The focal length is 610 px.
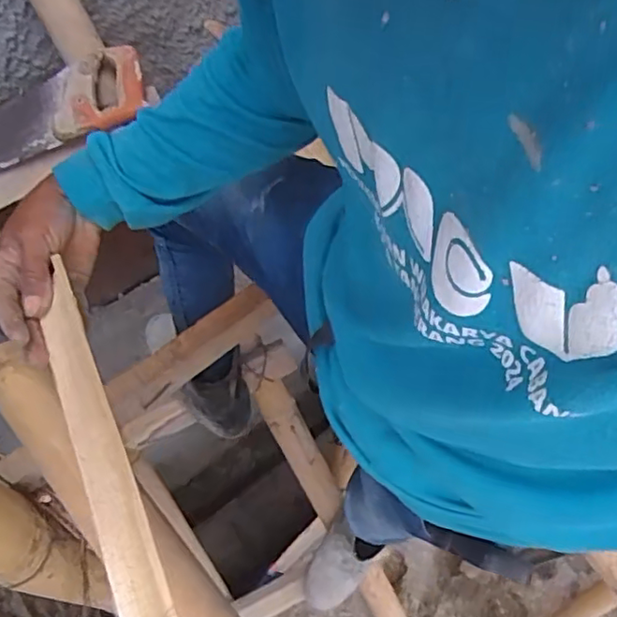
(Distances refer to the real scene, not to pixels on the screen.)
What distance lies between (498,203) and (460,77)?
0.040m

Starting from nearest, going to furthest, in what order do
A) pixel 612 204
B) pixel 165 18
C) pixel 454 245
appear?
pixel 612 204, pixel 454 245, pixel 165 18

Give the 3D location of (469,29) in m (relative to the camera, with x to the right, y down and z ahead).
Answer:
(0.045, -0.077, 0.179)

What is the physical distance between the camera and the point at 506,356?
0.903ft

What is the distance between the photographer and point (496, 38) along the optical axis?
0.173 metres

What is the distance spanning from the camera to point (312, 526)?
6.980ft

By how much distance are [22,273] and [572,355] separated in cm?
41.3

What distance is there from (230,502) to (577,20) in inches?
106.57

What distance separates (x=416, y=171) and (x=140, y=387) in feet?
1.750

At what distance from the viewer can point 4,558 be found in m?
0.541

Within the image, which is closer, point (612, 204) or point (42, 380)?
point (612, 204)

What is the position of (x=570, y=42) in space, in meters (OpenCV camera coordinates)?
(0.065, -0.065, 0.159)

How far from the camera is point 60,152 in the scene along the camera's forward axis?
2.737ft

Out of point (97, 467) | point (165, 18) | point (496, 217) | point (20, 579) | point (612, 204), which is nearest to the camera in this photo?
point (612, 204)

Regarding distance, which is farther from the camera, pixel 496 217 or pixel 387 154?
pixel 387 154

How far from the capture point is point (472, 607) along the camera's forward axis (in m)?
2.225

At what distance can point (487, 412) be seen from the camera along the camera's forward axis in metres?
0.280

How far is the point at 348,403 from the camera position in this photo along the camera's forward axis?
48.9 centimetres

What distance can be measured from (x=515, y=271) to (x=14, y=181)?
79.5 centimetres

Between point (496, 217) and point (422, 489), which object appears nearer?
point (496, 217)

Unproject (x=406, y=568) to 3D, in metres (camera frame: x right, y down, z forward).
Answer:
(0.372, 0.991, 2.267)

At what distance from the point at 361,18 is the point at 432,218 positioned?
0.078 metres

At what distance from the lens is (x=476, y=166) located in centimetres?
20.4
